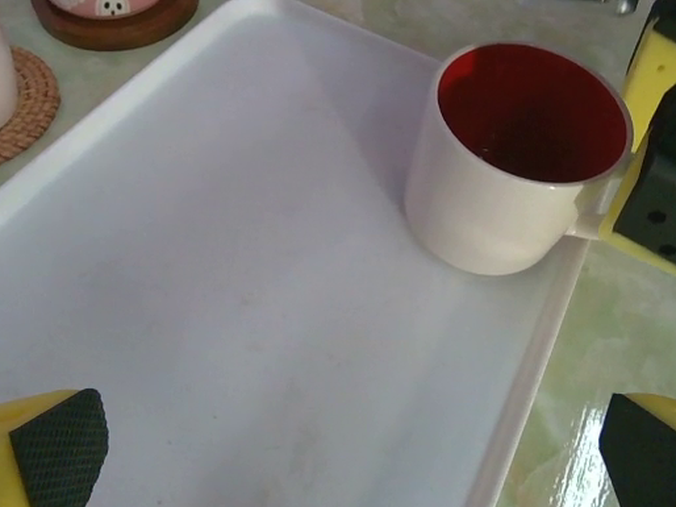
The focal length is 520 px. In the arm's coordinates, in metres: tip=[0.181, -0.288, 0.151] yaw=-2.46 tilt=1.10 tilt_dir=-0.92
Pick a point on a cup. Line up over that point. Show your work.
Cup: pixel (525, 134)
Where the gripper would land: (331, 484)
Gap right in the picture ≈ 0.093 m
Gap up in the picture ≈ 0.159 m
Picture right, in the arm's axes = (cos(yaw), sin(yaw)) = (cos(-2.46), sin(-2.46)) = (-0.777, -0.630)
Picture up, in the arm's axes = (-sin(yaw), cos(yaw)) = (0.630, -0.777)
Move = gap right × picture right + gap up × picture up = 0.093 × (-0.777, -0.630) + 0.159 × (0.630, -0.777) = (0.028, -0.182) m
New position = tip + move = (0.181, -0.288) + (0.028, -0.182) = (0.209, -0.470) m
Distance to move = √(0.028² + (-0.182)²) = 0.184 m
Lined up before moving (within 0.02 m)? 0.184 ≥ 0.02, so no
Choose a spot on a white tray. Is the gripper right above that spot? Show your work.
White tray: pixel (204, 260)
Where the gripper would land: (331, 484)
Gap right in the picture ≈ -0.067 m
Gap up in the picture ≈ 0.098 m
Picture right, in the arm's axes = (cos(yaw), sin(yaw)) = (cos(-2.46), sin(-2.46)) = (-0.777, -0.630)
Picture up, in the arm's axes = (-sin(yaw), cos(yaw)) = (0.630, -0.777)
Move = gap right × picture right + gap up × picture up = -0.067 × (-0.777, -0.630) + 0.098 × (0.630, -0.777) = (0.114, -0.034) m
New position = tip + move = (0.181, -0.288) + (0.114, -0.034) = (0.295, -0.322) m
Distance to move = √(0.114² + (-0.034)²) = 0.119 m
Lined up (within 0.02 m)? 0.119 ≥ 0.02, so no
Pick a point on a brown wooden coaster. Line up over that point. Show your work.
Brown wooden coaster: pixel (133, 32)
Where the gripper would land: (331, 484)
Gap right in the picture ≈ -0.138 m
Gap up in the picture ≈ 0.256 m
Picture right, in the arm's axes = (cos(yaw), sin(yaw)) = (cos(-2.46), sin(-2.46)) = (-0.777, -0.630)
Picture up, in the arm's axes = (-sin(yaw), cos(yaw)) = (0.630, -0.777)
Move = gap right × picture right + gap up × picture up = -0.138 × (-0.777, -0.630) + 0.256 × (0.630, -0.777) = (0.269, -0.112) m
New position = tip + move = (0.181, -0.288) + (0.269, -0.112) = (0.450, -0.400) m
Distance to move = √(0.269² + (-0.112)²) = 0.291 m
Lined up before moving (within 0.02 m)? 0.291 ≥ 0.02, so no
